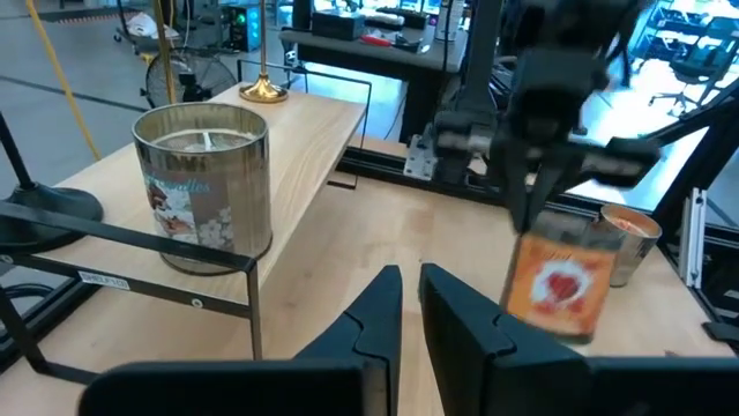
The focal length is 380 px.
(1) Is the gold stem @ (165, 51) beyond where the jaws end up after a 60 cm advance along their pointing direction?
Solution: no
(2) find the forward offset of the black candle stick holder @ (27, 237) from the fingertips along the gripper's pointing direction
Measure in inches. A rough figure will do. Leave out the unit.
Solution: 5
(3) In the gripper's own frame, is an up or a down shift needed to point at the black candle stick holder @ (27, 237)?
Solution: down
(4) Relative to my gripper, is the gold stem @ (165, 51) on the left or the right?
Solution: left
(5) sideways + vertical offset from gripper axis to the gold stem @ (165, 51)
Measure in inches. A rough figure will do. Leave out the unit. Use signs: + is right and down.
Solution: [-8, -3]
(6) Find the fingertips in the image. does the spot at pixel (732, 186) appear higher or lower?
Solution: higher
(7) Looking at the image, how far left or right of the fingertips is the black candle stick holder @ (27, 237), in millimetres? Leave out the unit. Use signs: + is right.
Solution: -229
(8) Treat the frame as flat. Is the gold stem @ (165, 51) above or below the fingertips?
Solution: above
